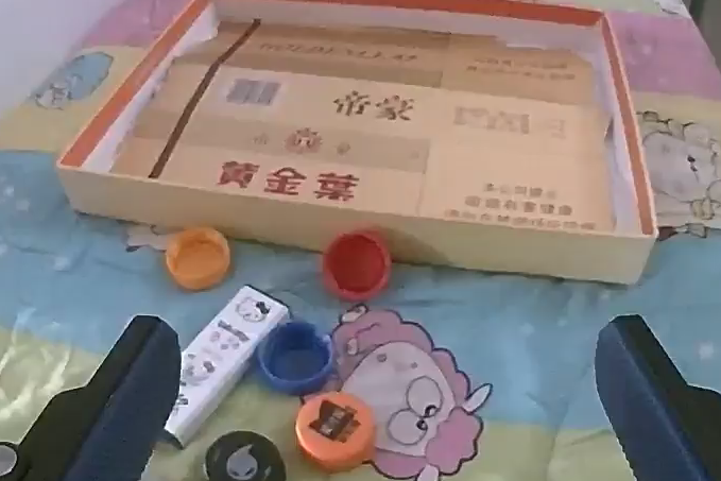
Operator: Starting from the centre of the picture, which direction leads toward the black cap at pixel (242, 464), left or right?
Robot: left
Operator: Interpolating halfway from the black cap at pixel (242, 464) toward the red plastic bottle cap at pixel (354, 263), is the new point to the right or left of where you started?
Robot: right
Operator: If the image were flipped so that up becomes down, which side of the orange plastic bottle cap at pixel (194, 258) would the red plastic bottle cap at pixel (354, 263) be on, right or left?
Robot: right
Operator: Going by the picture, should the orange plastic bottle cap at pixel (194, 258) be shifted right or left to make it less off-centre?
Robot: right
Operator: Discarding the one that sits lower in the picture, which of the black cap at pixel (242, 464) or the orange plastic bottle cap at pixel (194, 258) is kept?
Robot: the orange plastic bottle cap
